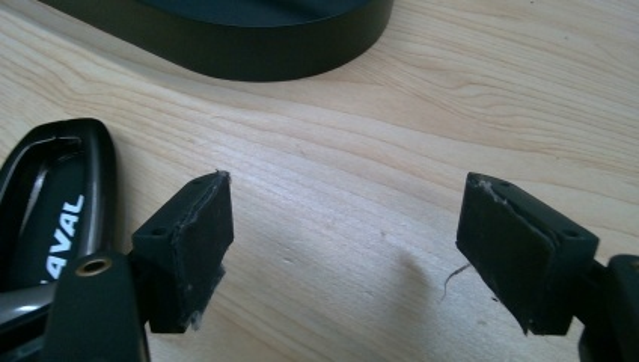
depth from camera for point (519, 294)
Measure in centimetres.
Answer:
7.1 centimeters
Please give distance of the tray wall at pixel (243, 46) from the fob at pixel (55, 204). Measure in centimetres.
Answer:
9.3 centimeters
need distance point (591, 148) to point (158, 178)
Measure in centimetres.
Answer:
19.3 centimeters
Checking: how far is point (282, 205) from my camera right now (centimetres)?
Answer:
12.8 centimeters
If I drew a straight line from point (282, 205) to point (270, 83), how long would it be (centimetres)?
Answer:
6.5 centimeters
